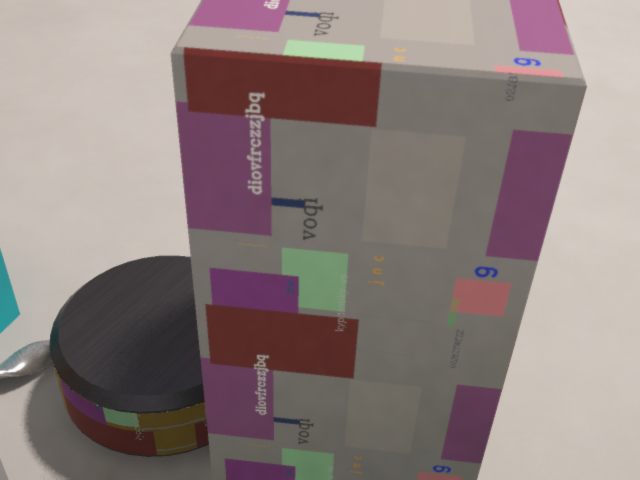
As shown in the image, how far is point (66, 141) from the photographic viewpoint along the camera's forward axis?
0.47 metres

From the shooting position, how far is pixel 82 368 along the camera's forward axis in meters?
0.28

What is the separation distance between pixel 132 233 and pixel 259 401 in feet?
0.82

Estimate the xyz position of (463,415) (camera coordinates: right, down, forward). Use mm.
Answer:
(30, 37, 163)

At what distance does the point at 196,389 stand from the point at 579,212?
249 millimetres

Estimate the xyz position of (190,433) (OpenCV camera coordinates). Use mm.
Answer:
(-48, 72, 288)

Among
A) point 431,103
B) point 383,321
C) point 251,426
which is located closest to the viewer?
point 431,103

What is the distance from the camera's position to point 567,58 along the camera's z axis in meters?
0.12

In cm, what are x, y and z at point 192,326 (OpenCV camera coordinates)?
(-5.0, 3.4, 30.3)

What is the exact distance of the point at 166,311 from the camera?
309mm

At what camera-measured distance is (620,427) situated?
1.033 ft

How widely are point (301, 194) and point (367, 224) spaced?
13mm

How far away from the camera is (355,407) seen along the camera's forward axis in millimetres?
165

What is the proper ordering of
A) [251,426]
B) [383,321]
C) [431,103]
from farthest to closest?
[251,426] → [383,321] → [431,103]

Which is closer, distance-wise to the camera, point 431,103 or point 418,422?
point 431,103

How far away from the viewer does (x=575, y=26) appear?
2.032 feet

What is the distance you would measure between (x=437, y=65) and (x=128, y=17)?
21.24 inches

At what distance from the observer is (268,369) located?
0.16 meters

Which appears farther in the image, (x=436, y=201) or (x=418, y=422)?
(x=418, y=422)

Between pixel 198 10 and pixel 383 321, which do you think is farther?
pixel 383 321

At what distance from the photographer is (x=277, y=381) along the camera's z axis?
0.534 ft

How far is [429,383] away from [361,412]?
1.8 cm

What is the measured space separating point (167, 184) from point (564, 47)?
1.108 feet
